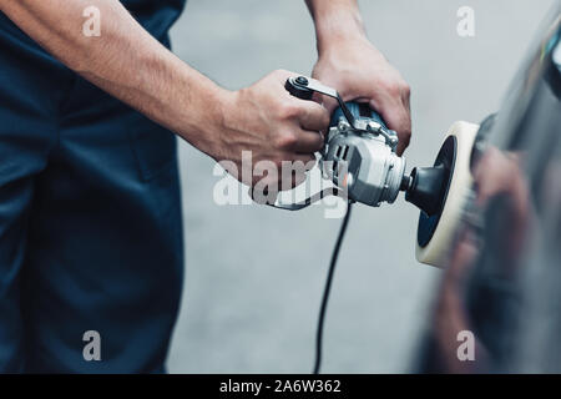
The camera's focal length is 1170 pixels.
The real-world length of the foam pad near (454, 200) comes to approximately 0.17 m.
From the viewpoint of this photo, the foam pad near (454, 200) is 1.37 m away.
